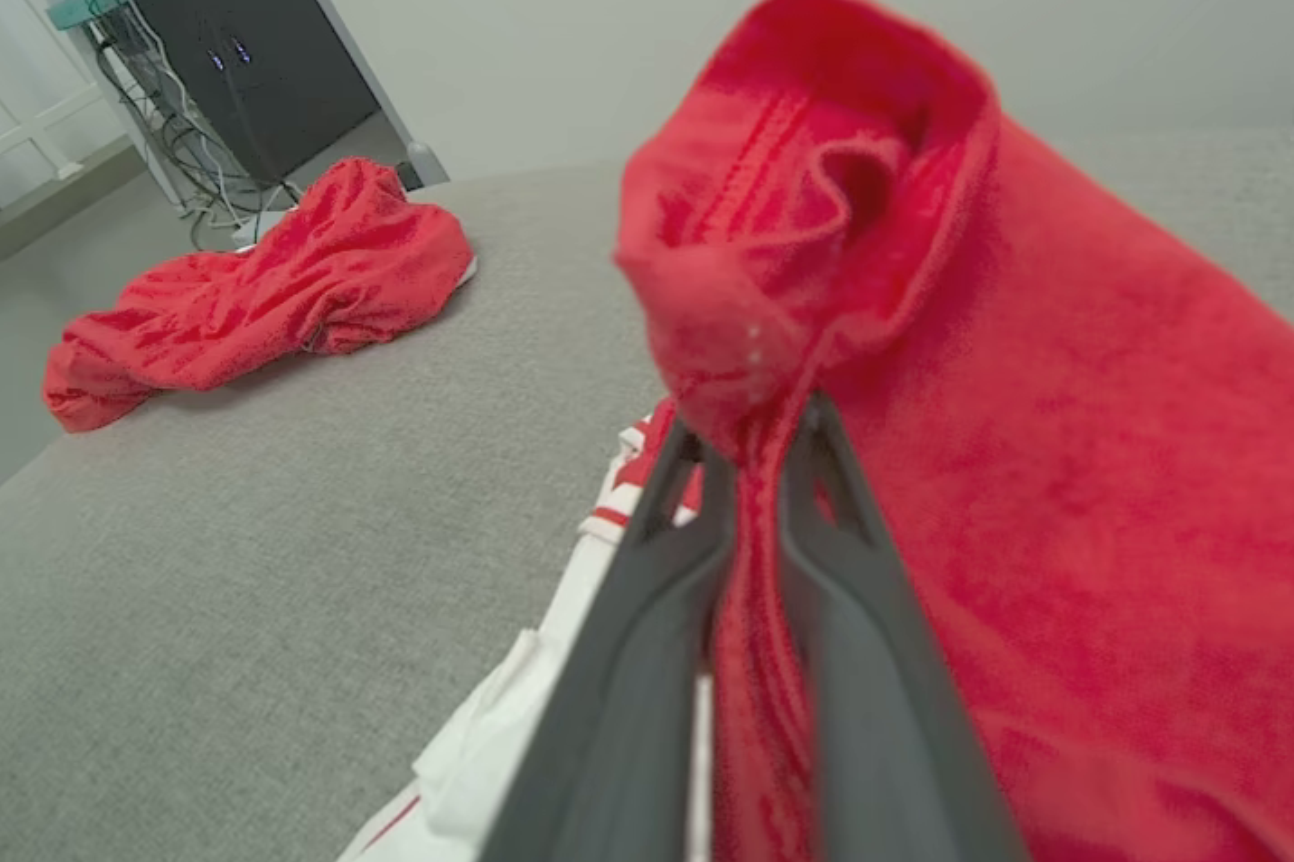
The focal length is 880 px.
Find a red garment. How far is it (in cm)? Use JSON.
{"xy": [347, 275], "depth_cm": 39.0}
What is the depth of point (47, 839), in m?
0.242
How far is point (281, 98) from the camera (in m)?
1.970
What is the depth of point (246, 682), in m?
0.255
